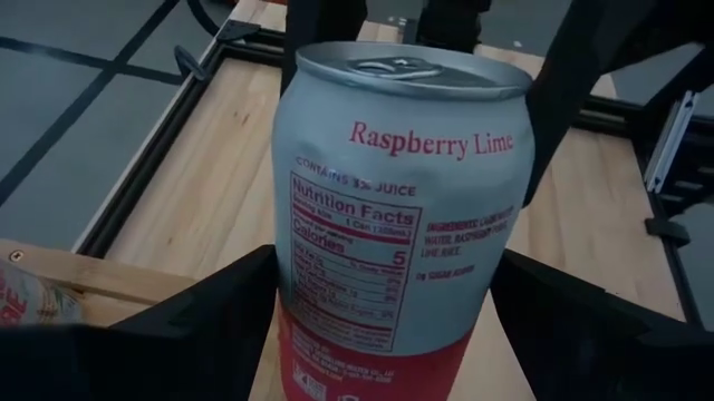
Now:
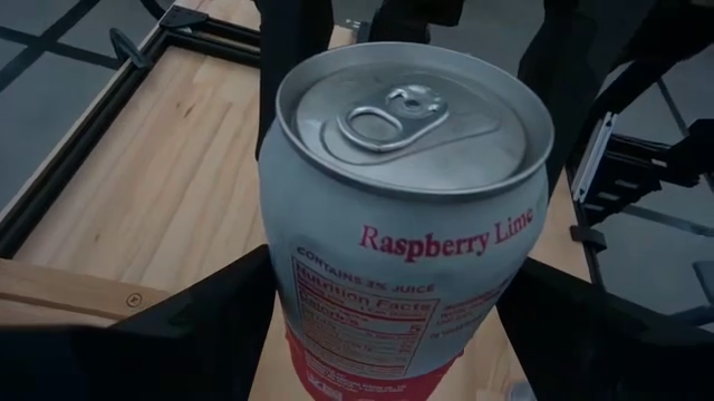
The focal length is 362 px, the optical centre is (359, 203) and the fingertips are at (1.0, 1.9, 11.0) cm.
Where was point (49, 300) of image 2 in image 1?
[131, 294]
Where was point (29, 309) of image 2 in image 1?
[117, 303]
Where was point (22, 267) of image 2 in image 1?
[112, 266]
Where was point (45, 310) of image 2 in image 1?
[128, 304]
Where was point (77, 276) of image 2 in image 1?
[154, 274]
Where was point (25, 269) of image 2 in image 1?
[114, 267]
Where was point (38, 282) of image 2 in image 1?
[123, 279]
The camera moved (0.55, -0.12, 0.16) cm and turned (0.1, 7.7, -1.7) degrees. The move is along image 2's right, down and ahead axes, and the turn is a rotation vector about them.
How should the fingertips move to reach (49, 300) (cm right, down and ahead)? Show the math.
Match in image 1: (131, 294)
Lens distortion: small
Without the rotation = (131, 294) rotated by (-0.1, -7.7, 1.7) degrees = (53, 296)
Parallax in x = 53 - 49 = 4 px, too small to triangulate
Depth ~ 21.7 cm
Right of the camera ~ -18.8 cm
Down from the camera ~ 5.9 cm
From the fingertips = (right, down, depth) - fingertips = (-18.8, 5.9, 21.7) - (1.0, 1.9, 11.0) = (-19.8, 4.0, 10.7) cm
Would the fingertips close on that exact spot? no
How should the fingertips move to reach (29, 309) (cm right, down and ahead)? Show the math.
Match in image 1: (117, 303)
Lens distortion: small
Without the rotation = (117, 303) rotated by (-0.1, -7.7, 1.7) degrees = (36, 306)
Parallax in x = 36 - 29 = 7 px, too small to triangulate
Depth ~ 21.4 cm
Right of the camera ~ -19.7 cm
Down from the camera ~ 6.3 cm
From the fingertips = (right, down, depth) - fingertips = (-19.7, 6.3, 21.4) - (1.0, 1.9, 11.0) = (-20.7, 4.4, 10.4) cm
Would the fingertips close on that exact spot? no
